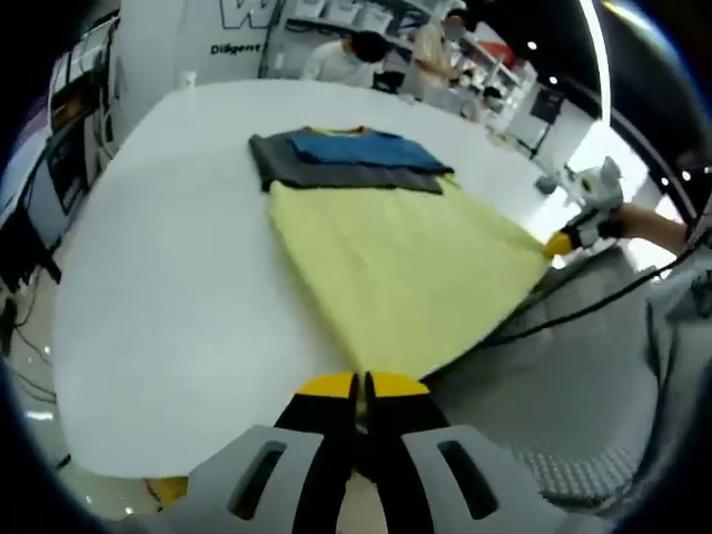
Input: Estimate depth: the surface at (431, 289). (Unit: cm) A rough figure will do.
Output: 20
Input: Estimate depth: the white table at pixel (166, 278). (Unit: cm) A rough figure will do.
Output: 16
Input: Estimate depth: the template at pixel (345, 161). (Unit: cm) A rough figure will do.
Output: 33
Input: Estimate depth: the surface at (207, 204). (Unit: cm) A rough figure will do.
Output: 22
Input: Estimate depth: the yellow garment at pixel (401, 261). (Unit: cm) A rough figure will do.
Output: 22
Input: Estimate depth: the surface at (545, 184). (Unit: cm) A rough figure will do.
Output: 76
